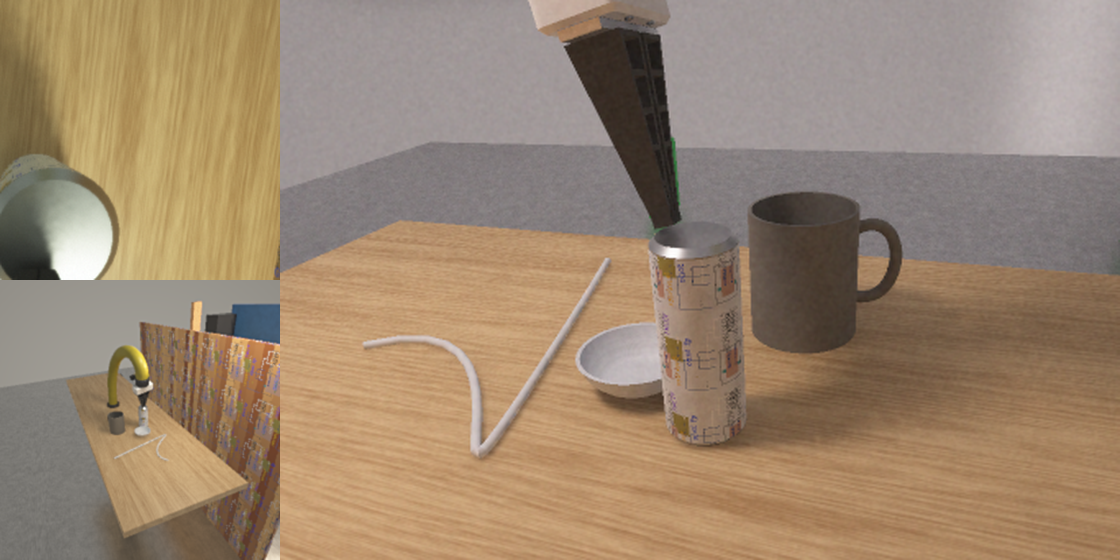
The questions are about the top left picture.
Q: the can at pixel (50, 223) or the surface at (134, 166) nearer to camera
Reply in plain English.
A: Going with the can at pixel (50, 223).
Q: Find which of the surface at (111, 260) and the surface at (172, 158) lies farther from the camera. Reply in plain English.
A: I'd go with the surface at (172, 158).
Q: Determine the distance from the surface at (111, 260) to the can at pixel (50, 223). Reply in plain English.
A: My estimate is 2.9 cm.
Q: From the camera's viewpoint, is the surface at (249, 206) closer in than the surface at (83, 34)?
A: no
